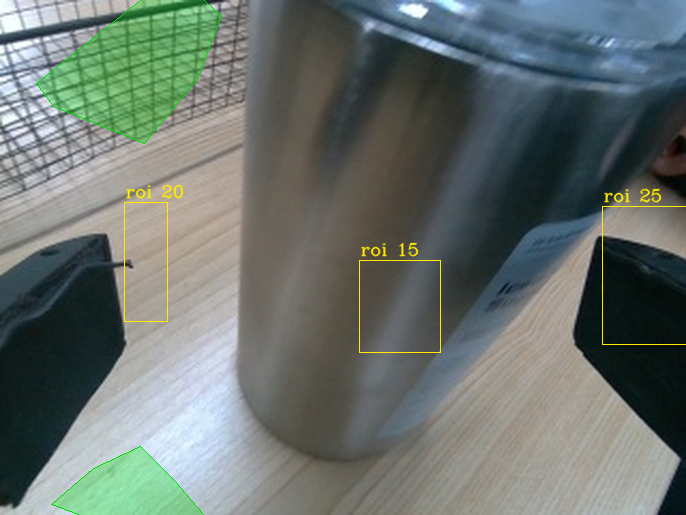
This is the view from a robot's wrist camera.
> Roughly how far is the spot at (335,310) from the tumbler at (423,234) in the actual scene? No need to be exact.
around 3 centimeters
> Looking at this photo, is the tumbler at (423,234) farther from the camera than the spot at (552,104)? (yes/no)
yes
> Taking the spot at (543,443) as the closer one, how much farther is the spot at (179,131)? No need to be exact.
around 9 centimeters
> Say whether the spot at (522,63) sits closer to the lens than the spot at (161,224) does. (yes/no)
yes
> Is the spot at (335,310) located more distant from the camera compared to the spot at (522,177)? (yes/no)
yes
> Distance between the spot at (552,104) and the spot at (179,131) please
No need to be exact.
around 26 centimeters
